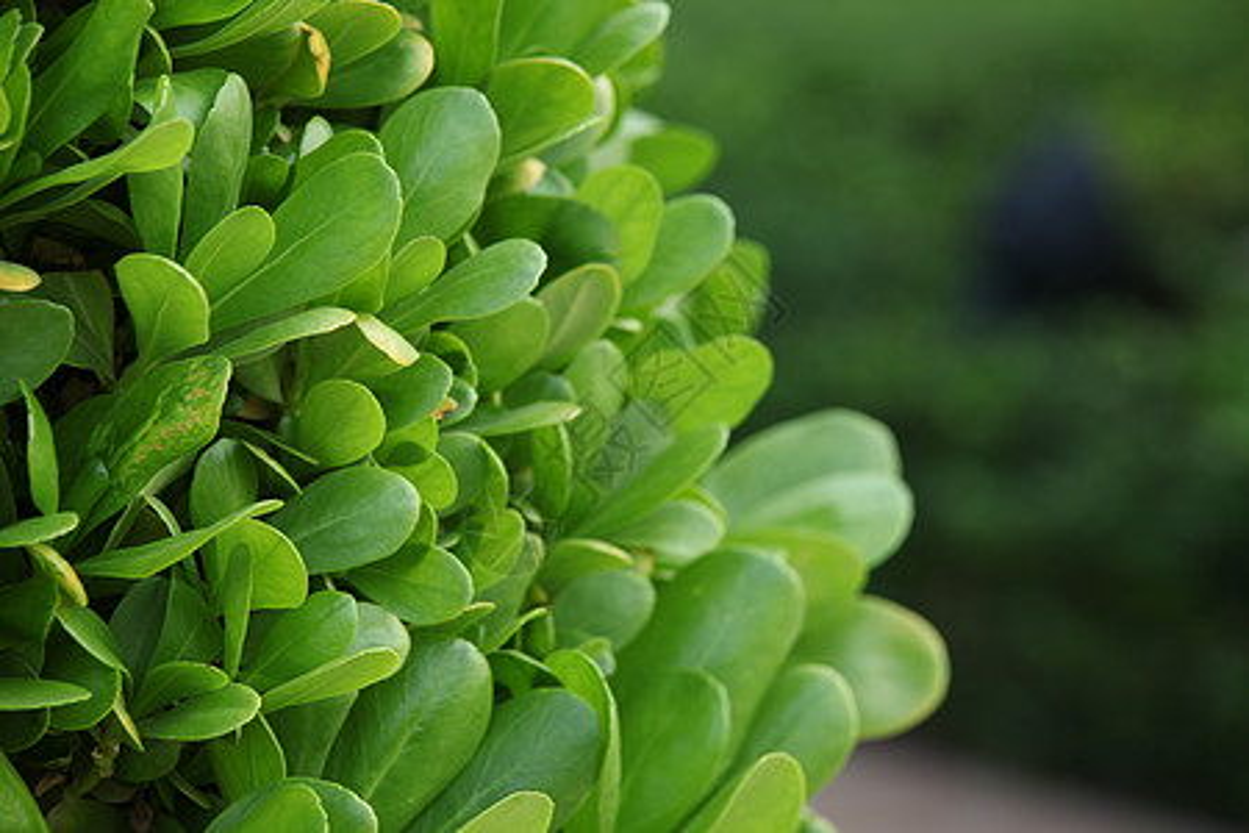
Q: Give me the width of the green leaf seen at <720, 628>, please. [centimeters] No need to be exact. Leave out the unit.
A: 2
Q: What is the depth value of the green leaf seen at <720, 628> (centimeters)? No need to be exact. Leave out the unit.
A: 38
